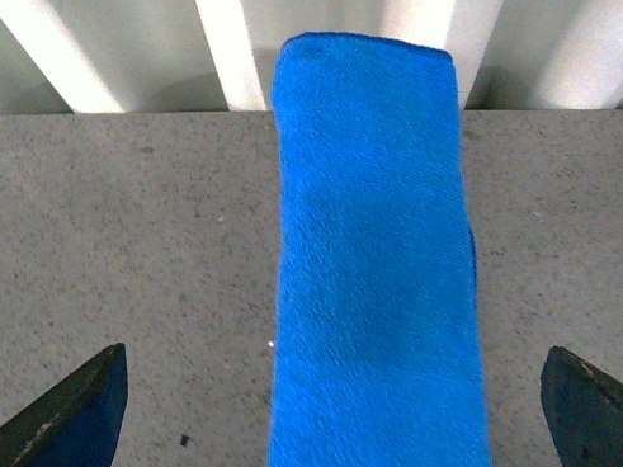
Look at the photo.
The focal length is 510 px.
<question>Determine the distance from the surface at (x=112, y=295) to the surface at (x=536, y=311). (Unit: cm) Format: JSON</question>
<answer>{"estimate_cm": 32.0}</answer>
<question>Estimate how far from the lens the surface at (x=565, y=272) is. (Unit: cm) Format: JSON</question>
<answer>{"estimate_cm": 38.6}</answer>
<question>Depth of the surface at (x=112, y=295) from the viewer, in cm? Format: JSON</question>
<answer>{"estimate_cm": 38.9}</answer>
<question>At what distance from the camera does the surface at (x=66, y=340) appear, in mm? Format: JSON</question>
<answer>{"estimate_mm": 374}</answer>
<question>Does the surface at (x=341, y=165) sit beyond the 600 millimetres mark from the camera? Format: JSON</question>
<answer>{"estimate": false}</answer>
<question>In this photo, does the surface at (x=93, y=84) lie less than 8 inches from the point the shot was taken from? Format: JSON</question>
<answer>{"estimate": false}</answer>
